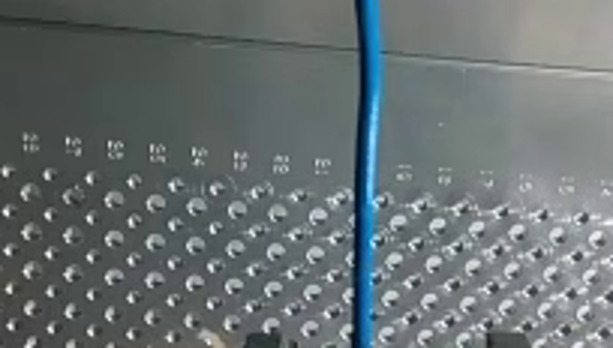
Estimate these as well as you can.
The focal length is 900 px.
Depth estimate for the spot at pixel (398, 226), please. Roughly 17.6 in from the viewpoint.
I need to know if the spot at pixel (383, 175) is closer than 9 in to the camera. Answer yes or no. No.
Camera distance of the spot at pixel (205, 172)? It's about 17.6 in away.
